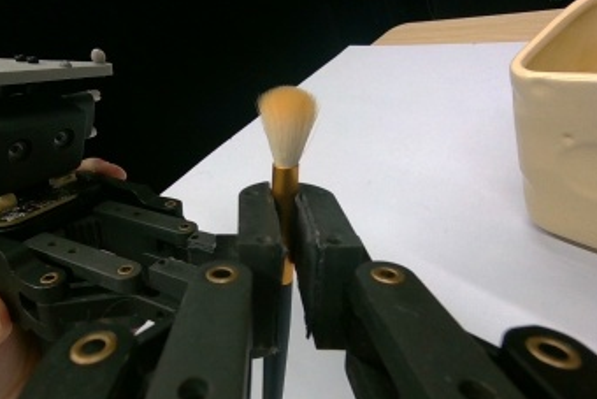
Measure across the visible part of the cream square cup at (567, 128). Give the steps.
Physical size ≈ 12.1 cm
Edges: (567, 7), (567, 239)
Size in the image = 239 - 7 = 232 px
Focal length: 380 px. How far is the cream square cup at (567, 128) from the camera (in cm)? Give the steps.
Depth = focal length × physical size / size in the image = 380 × 12.1 / 232 = 19.8 cm
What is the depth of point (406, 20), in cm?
141.1
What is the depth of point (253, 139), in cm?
50.4
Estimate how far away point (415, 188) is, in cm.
30.3
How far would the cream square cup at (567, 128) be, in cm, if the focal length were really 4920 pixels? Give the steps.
Depth = focal length × physical size / size in the image = 4920 × 12.1 / 232 = 256.6 cm
